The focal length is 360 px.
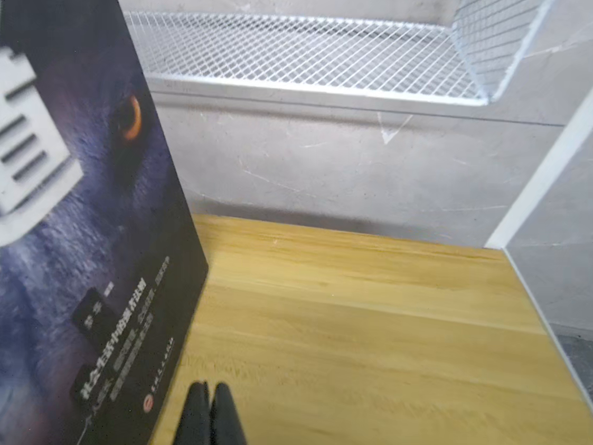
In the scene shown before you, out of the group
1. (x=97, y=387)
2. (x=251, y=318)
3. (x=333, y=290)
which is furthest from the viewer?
(x=333, y=290)

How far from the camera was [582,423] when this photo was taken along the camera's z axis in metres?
0.194

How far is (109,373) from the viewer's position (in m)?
0.124

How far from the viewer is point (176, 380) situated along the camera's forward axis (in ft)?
0.547

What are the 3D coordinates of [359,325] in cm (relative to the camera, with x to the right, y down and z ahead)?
(3.0, 5.1, 20.6)

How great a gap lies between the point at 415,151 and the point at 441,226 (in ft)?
0.325

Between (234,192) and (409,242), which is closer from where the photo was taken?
(409,242)

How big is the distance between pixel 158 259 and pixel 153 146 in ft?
0.160

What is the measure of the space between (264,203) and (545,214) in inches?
11.16

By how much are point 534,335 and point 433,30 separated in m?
0.208

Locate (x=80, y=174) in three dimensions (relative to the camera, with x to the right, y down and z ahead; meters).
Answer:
(-0.074, -0.015, 0.109)

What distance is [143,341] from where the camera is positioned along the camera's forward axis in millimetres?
144

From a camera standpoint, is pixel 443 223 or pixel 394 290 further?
pixel 443 223

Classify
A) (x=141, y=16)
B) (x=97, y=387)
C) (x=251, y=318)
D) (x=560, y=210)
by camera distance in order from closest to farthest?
1. (x=97, y=387)
2. (x=251, y=318)
3. (x=141, y=16)
4. (x=560, y=210)

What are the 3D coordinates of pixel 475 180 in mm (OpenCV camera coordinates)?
(171, -41, 408)

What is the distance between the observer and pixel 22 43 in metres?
0.084

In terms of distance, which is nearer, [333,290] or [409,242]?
[333,290]

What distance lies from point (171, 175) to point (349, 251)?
0.419 ft

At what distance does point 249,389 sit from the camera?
6.73 inches

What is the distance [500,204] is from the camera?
1.396 ft

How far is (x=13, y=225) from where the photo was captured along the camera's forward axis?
3.36 inches

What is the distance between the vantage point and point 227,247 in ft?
0.756

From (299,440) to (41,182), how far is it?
0.141 m
